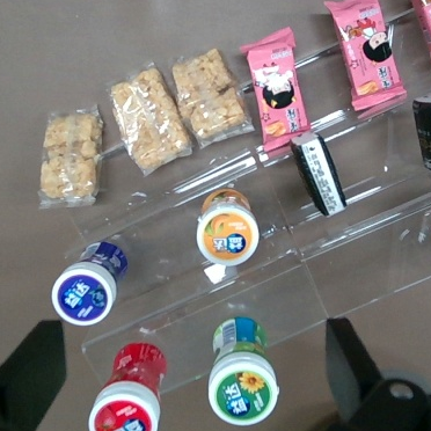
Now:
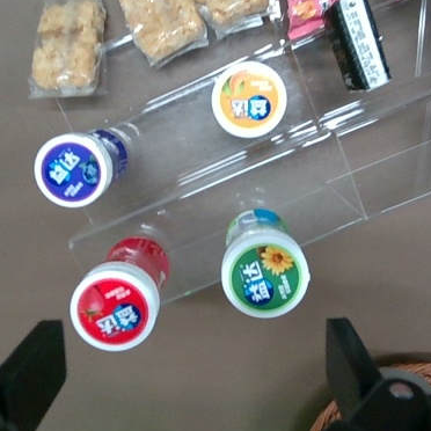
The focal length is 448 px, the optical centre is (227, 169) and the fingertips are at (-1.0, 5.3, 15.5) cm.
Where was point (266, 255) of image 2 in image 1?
[243, 378]
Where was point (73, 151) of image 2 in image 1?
[84, 281]
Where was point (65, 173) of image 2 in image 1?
[77, 299]
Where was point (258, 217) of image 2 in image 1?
[238, 333]
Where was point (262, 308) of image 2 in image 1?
[241, 418]
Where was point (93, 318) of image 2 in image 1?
[107, 430]
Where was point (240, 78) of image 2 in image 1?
[219, 220]
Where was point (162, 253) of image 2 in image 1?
[160, 355]
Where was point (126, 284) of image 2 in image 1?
[133, 404]
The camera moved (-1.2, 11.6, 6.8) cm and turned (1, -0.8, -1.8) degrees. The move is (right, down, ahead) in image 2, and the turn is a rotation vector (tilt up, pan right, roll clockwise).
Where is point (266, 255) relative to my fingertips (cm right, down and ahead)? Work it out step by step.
Same point in image 1: (243, 378)
Lens distortion: small
Corrected for the turn = (243, 378) rotated by (-1, 0.8, 1.8) degrees = (243, 388)
Parallax in y = 388 − 255 = 133 px
Pixels from centre = 388 − 169 = 219 px
Depth = (focal length × move down − pixels from centre × move ahead) ÷ parallax = (448 × 11.6 − 219 × 6.8) ÷ 133 = (5196.8 − 1489.2) ÷ 133 = 3707.6 ÷ 133 = 27.9 cm
Right of the camera = (x − centre x) × depth ÷ focal length = (266 − 227) × 27.9 ÷ 448 = 2.4 cm
Down from the camera = (y − centre y) × depth ÷ focal length = (255 − 169) × 27.9 ÷ 448 = 5.4 cm
Offset = (right, down, depth) − fingertips = (2.4, 5.4, 27.9) − (-1.0, 5.3, 15.5) = (3.4, 0.1, 12.4) cm
Would closing now pinch that exact spot? no
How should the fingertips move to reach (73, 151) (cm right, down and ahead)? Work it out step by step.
Same point in image 1: (84, 281)
Lens distortion: small
Corrected for the turn = (84, 281) rotated by (-1, 0.8, 1.8) degrees = (87, 284)
Parallax in y = 284 − 151 = 133 px
Pixels from centre = 284 − 169 = 115 px
Depth = (focal length × move down − pixels from centre × move ahead) ÷ parallax = (448 × 11.6 − 115 × 6.8) ÷ 133 = (5196.8 − 782) ÷ 133 = 4414.8 ÷ 133 = 33.2 cm
Right of the camera = (x − centre x) × depth ÷ focal length = (73 − 227) × 33.2 ÷ 448 = -11.4 cm
Down from the camera = (y − centre y) × depth ÷ focal length = (151 − 169) × 33.2 ÷ 448 = -1.3 cm
Offset = (right, down, depth) − fingertips = (-11.4, -1.3, 33.2) − (-1.0, 5.3, 15.5) = (-10.4, -6.6, 17.7) cm
Would closing now pinch that exact spot? no
